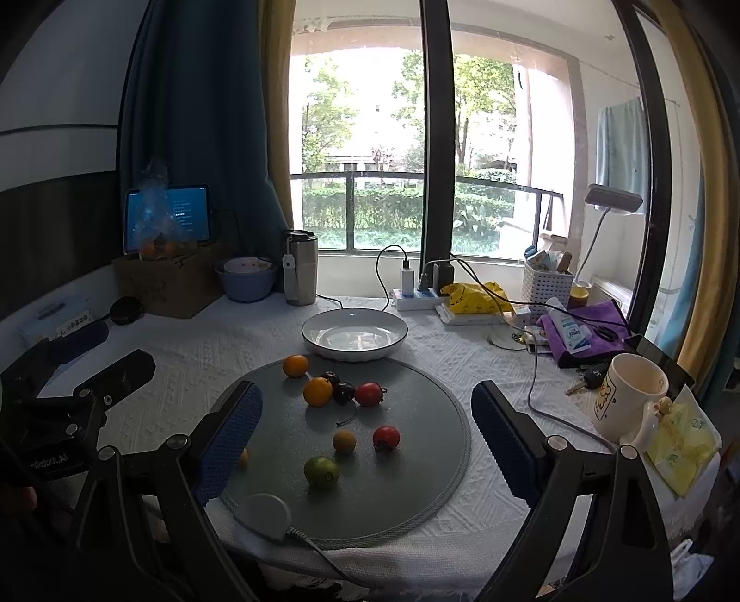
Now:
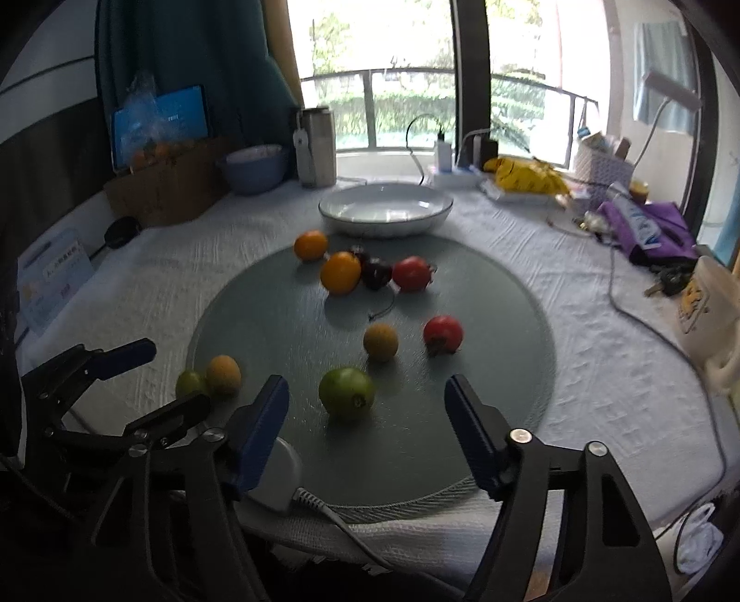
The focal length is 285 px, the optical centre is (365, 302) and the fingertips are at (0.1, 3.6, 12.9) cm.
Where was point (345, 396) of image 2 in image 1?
[321, 473]
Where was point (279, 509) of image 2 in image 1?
[276, 538]
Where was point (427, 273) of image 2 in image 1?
[380, 394]
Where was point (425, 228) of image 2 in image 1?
[383, 355]
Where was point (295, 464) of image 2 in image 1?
[287, 512]
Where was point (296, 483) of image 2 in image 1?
[288, 523]
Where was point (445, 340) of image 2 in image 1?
[387, 442]
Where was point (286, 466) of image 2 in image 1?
[281, 513]
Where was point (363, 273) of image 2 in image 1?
[334, 392]
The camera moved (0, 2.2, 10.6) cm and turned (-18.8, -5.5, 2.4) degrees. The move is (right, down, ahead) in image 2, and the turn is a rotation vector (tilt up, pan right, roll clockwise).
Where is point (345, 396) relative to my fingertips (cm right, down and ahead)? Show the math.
Match in image 1: (321, 473)
Lens distortion: too large to triangulate
Estimated depth ≈ 14.7 cm
Right of the camera ≈ -1.1 cm
Down from the camera ≈ 5.0 cm
Offset = (right, down, depth) - fingertips = (-1.1, 5.0, 14.7) - (0.1, 3.6, 12.9) = (-1.2, 1.4, 1.8) cm
Is that point where the fingertips would close? maybe
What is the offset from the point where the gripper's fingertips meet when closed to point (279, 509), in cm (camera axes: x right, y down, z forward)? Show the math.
Match in image 1: (276, 538)
Lens distortion: too large to triangulate
Estimated depth ≈ 11.4 cm
Right of the camera ≈ -4.5 cm
Down from the camera ≈ 10.7 cm
Offset = (right, down, depth) - fingertips = (-4.5, 10.7, 11.4) - (0.1, 3.6, 12.9) = (-4.6, 7.1, -1.5) cm
Is that point where the fingertips would close? no
